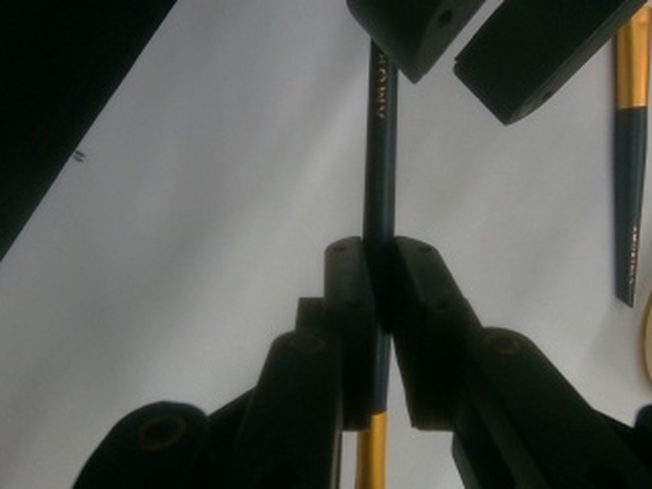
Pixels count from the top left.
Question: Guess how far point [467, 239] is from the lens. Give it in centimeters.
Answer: Maybe 19.3 centimeters.

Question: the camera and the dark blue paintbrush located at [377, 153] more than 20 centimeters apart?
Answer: Nope

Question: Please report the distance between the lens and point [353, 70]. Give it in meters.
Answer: Looks like 0.164 meters.

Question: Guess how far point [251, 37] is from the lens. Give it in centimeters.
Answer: Close to 14.9 centimeters.

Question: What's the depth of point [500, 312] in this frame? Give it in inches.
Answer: Depth: 8.1 inches.

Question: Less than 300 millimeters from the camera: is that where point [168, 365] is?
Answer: Yep

